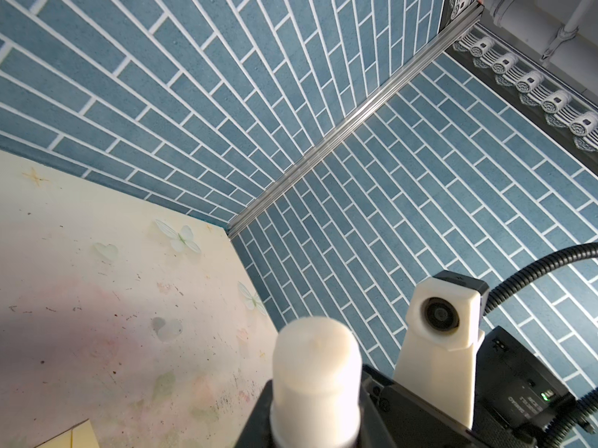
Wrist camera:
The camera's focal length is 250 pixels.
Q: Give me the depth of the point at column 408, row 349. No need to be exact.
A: 16 cm.
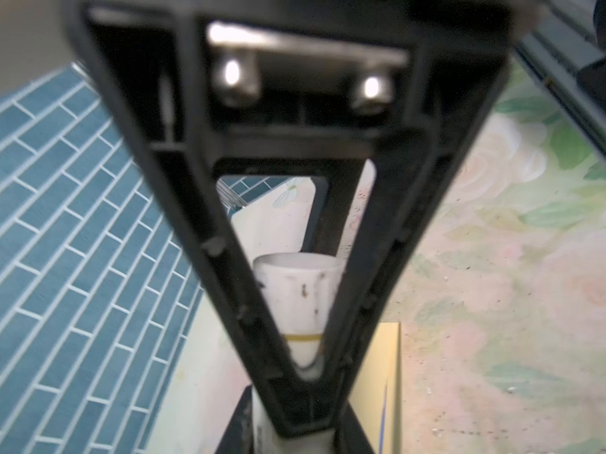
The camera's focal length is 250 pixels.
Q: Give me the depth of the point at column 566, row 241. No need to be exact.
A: 25 cm.
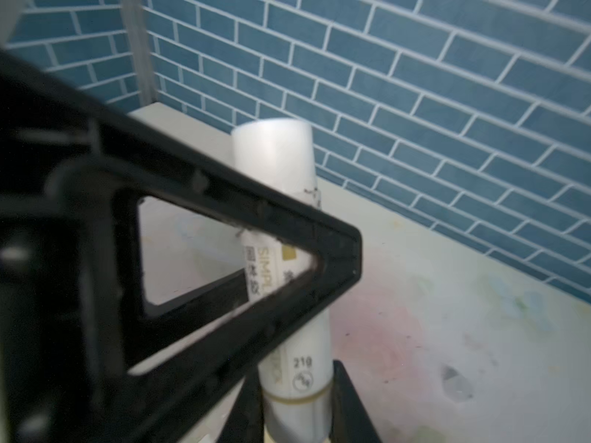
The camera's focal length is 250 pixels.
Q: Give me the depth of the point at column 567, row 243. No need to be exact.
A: 47 cm.
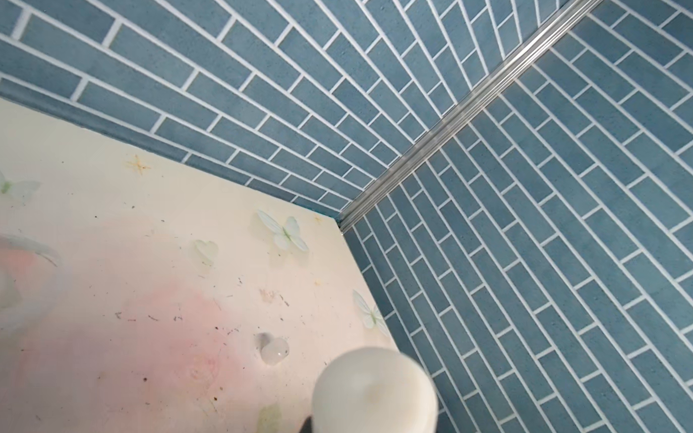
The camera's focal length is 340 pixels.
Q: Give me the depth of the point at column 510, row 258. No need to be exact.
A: 65 cm.
